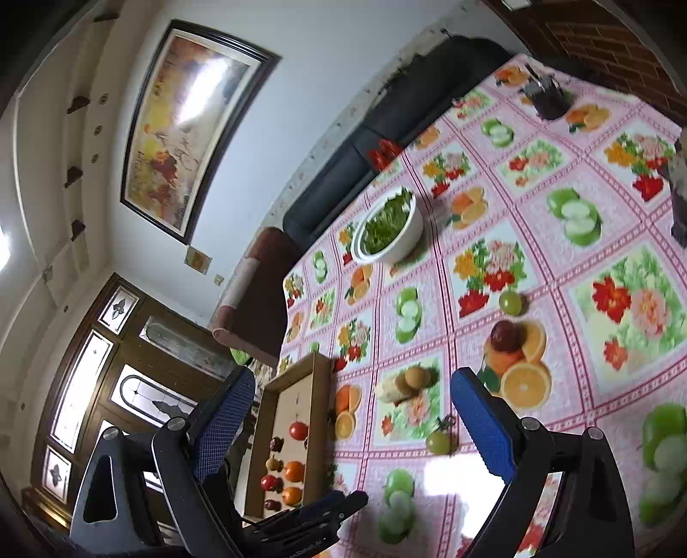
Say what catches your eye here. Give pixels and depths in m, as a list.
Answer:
- green tomato (439, 442): 0.196 m

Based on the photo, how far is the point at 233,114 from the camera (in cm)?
134.5

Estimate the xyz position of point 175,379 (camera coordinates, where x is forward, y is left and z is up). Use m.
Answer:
(2.613, 2.143, -1.026)

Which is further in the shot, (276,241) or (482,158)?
(276,241)

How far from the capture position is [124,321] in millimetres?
2437

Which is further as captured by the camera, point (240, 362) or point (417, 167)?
point (240, 362)

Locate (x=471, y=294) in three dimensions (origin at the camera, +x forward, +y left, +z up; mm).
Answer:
(273, -135, 1)

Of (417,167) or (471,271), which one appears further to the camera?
(417,167)

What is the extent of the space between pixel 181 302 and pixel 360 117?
120.63 inches

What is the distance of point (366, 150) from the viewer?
130.3 centimetres

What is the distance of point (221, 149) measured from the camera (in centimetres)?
153.6

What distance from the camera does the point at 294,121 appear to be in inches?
55.76

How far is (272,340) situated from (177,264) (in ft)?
5.93

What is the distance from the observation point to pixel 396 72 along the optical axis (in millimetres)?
1114

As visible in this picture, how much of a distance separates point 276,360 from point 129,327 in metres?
2.48

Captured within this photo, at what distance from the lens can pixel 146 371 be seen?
7.799 feet

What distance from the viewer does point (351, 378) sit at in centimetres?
38.3

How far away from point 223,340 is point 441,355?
149.7cm
